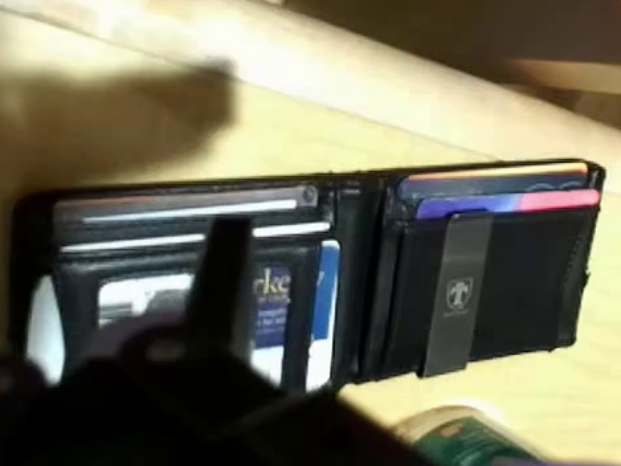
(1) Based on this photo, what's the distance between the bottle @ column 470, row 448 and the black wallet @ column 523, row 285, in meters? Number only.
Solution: 0.067
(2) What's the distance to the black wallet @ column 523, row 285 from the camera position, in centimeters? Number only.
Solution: 38.9
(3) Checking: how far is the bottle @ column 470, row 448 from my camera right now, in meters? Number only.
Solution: 0.389
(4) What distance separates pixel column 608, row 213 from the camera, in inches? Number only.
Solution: 16.1
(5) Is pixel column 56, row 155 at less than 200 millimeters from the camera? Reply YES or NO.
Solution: NO
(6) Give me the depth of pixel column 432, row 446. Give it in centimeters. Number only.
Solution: 38.7
